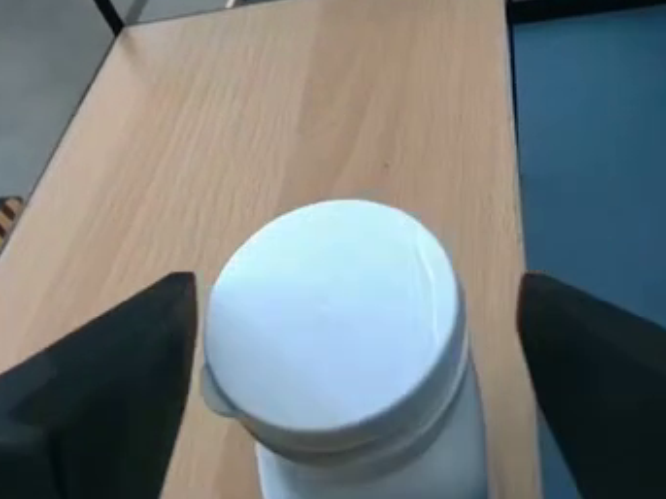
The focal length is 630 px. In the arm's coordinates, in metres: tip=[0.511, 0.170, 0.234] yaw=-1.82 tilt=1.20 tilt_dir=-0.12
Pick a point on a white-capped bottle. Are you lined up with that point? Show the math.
White-capped bottle: at (336, 350)
Spot straight below the gripper: (432, 462)
Error right in the image ≈ -0.002 m
Error up in the image ≈ -0.018 m (measured in the arm's xy plane; from this camera angle, the point appears above the landing spot)
Image right, in the arm's axes = (cos(yaw), sin(yaw)) = (cos(-1.82), sin(-1.82)) = (-0.247, -0.969)
Image up, in the arm's axes = (-sin(yaw), cos(yaw)) = (0.969, -0.247)
Move = error right × image right + error up × image up = -0.002 × (-0.247, -0.969) + (-0.018) × (0.969, -0.247) = (-0.017, 0.006) m
New position = tip + move = (0.511, 0.170) + (-0.017, 0.006) = (0.494, 0.176) m
Distance to move = √((-0.017)² + 0.006²) = 0.018 m
Lined up (within 0.02 m)? 0.018 < 0.02, so yes
